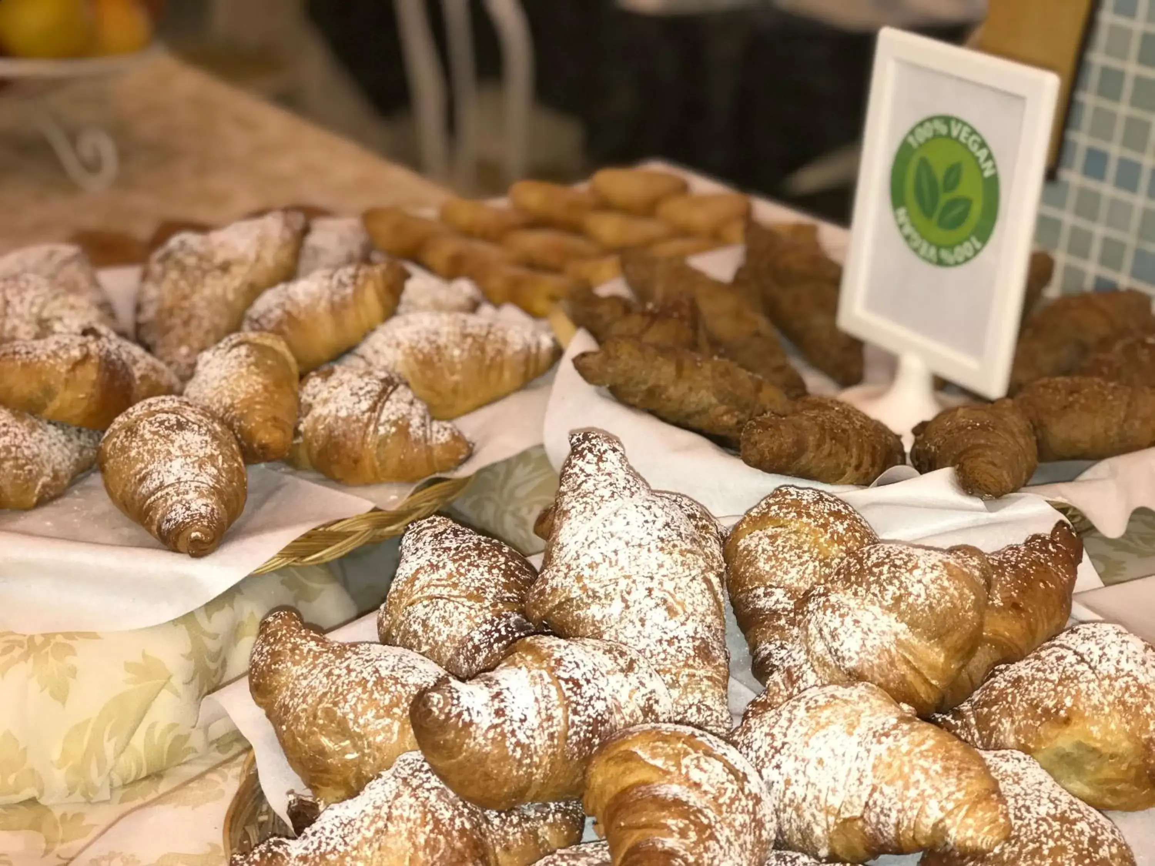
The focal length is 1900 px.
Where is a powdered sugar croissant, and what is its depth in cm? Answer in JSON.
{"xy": [174, 472], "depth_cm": 87.9}
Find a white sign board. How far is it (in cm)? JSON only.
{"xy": [946, 206], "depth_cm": 94.3}
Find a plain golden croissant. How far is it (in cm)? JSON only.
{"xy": [636, 576], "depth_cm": 77.1}
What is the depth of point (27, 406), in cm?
93.1
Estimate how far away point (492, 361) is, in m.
1.032
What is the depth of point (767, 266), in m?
1.129
